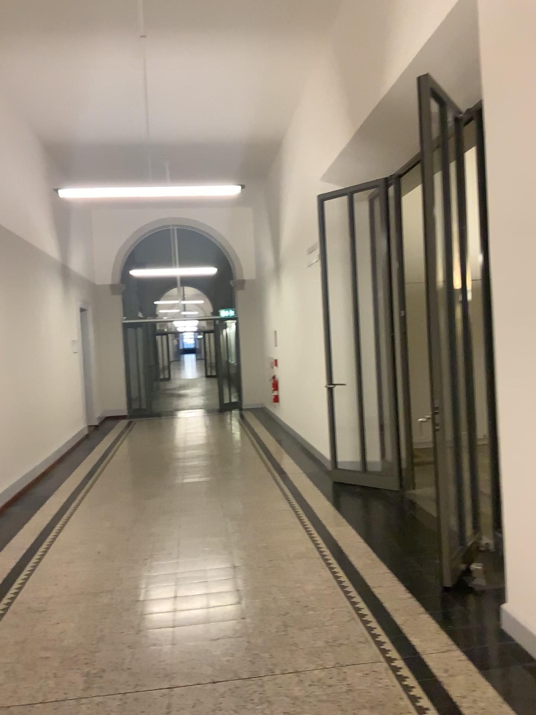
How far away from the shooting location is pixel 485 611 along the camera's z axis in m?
3.24

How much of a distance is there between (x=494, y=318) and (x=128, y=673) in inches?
98.1

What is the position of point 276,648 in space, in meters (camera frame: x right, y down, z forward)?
(0.05, 1.50, 2.99)

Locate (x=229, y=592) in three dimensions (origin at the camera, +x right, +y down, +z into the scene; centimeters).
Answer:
(-23, 150, 367)

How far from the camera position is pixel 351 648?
9.73 ft

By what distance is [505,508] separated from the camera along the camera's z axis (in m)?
3.03

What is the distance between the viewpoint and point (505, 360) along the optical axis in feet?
9.76

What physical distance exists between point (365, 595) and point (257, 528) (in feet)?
4.88

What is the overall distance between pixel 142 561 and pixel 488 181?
3.37m

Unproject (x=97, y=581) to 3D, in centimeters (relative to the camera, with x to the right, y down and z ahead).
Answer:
(-113, 155, 398)

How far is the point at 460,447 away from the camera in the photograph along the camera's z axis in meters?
3.94

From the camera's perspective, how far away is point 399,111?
462 centimetres

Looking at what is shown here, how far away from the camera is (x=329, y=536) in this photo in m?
4.57

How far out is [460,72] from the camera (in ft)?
12.7

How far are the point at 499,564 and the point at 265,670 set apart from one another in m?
1.34

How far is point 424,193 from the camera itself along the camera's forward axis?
139 inches

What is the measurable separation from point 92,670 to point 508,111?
3308 mm
